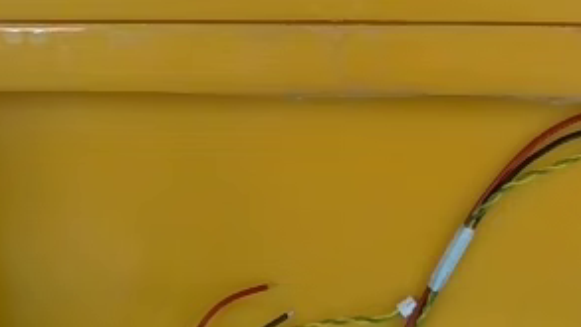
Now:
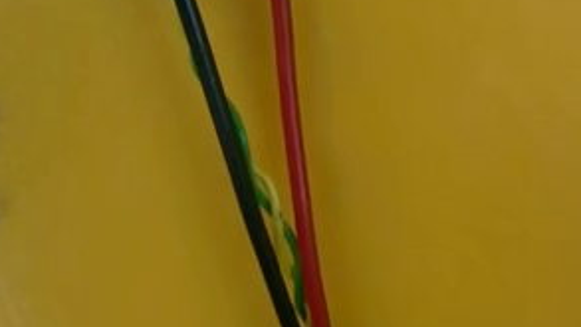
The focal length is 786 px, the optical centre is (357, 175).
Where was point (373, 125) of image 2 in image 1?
out of view
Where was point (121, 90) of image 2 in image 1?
out of view
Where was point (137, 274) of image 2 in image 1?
out of view
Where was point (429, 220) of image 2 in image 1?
out of view
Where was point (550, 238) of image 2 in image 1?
out of view
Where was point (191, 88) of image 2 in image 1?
out of view
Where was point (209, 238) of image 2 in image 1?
out of view
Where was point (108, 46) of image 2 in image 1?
out of view
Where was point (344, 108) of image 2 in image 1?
out of view
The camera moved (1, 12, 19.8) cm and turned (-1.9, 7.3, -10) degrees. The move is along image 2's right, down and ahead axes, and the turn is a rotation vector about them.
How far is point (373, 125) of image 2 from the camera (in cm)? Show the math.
In image 1: out of view, so can't triangulate
Depth by eye ≈ 8.4 cm
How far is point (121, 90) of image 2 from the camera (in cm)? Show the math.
In image 1: out of view, so can't triangulate
Depth by eye ≈ 8.2 cm
